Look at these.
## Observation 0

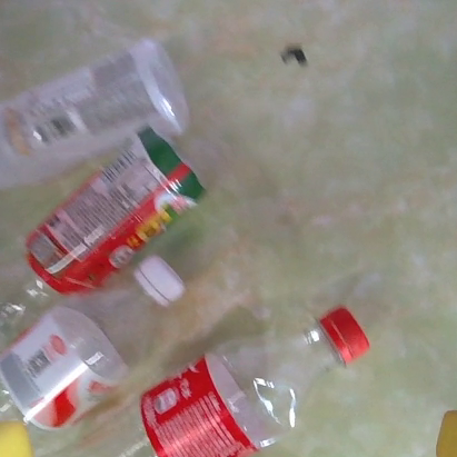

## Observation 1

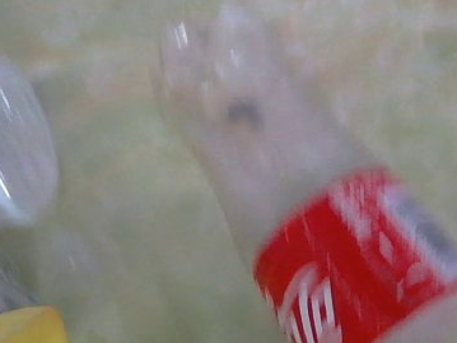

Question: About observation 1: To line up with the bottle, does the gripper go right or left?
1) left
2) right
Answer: 2

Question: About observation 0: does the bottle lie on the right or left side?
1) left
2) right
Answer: 1

